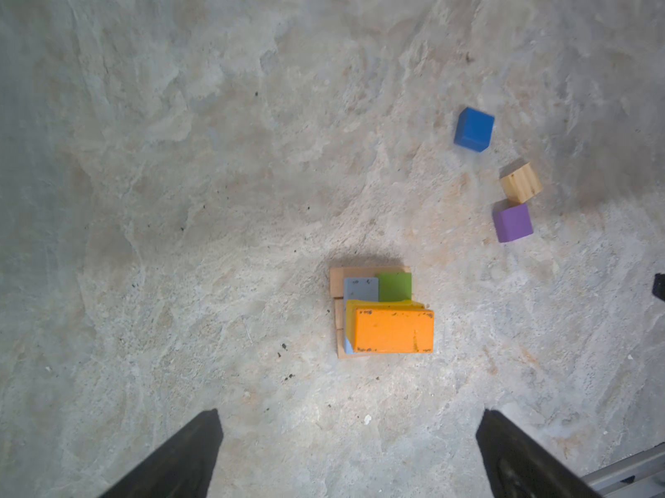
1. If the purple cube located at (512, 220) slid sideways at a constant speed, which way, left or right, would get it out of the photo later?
left
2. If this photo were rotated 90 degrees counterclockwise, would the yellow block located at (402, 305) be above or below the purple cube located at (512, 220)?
below
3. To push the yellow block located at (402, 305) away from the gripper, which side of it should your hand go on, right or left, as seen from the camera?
left
